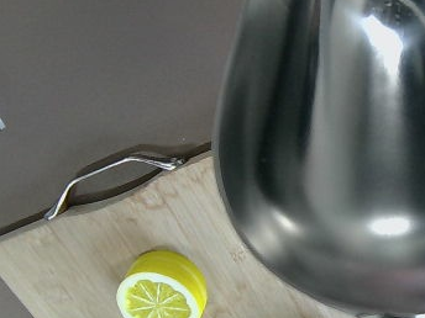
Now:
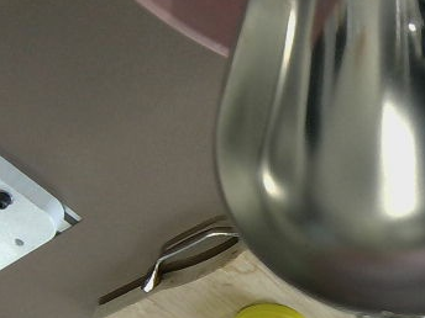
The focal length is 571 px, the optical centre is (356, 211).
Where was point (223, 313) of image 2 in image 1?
[120, 258]
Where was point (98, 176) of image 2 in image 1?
[33, 79]
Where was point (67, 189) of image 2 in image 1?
out of view
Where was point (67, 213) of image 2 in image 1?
out of view
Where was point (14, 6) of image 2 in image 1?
out of view
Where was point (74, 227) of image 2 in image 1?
out of view
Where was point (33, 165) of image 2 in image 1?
out of view
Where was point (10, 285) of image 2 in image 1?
out of view
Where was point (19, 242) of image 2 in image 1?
out of view
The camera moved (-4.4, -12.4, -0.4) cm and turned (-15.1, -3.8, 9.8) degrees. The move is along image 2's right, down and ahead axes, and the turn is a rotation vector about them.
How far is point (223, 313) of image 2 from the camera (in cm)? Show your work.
In image 1: (120, 258)
Lens distortion: small
With the camera's turn undone = (120, 258) rotated by (15.1, 3.8, -9.8) degrees = (161, 144)
Shift in y = 144 - 313 = -169 px
Pixels from centre = 144 - 211 = -67 px
Depth = (focal length · move down - pixels from centre · move ahead) / shift = (571 · (-12.4) - (-67) · (-0.4)) / (-169) = (-7080.4 - 26.8) / (-169) = -7107.2 / (-169) = 42.1 cm
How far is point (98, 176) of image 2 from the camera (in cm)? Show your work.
In image 1: (33, 79)
Lens distortion: small
With the camera's turn undone = (33, 79) rotated by (15.1, 3.8, -9.8) degrees = (24, -25)
Shift in y = -25 - 176 = -201 px
Pixels from centre = -25 - 211 = -236 px
Depth = (focal length · move down - pixels from centre · move ahead) / shift = (571 · (-12.4) - (-236) · (-0.4)) / (-201) = (-7080.4 - 94.4) / (-201) = -7174.8 / (-201) = 35.7 cm
